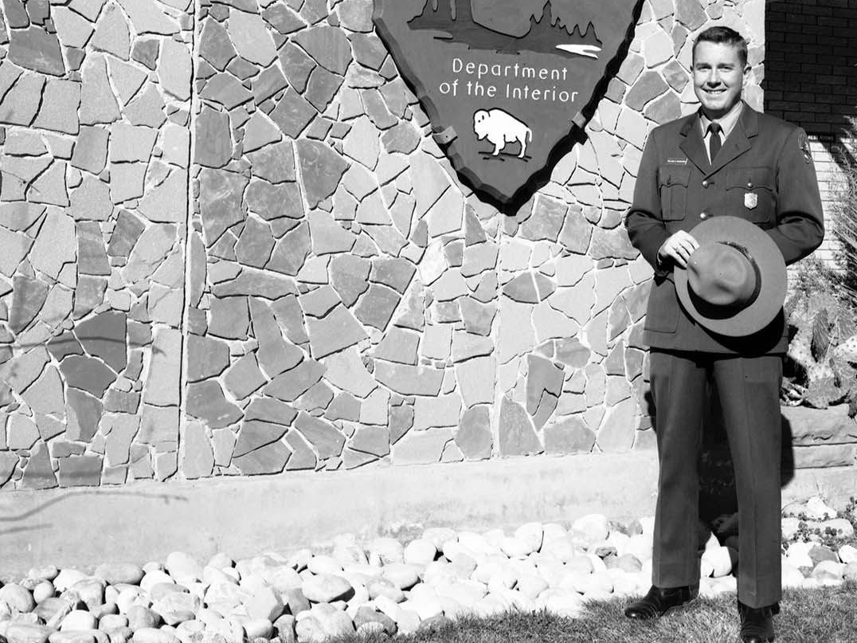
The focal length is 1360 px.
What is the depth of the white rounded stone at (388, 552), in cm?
544.1
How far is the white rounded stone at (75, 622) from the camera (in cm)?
450.8
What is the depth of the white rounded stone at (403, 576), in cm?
511.3
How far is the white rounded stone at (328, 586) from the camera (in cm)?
487.5
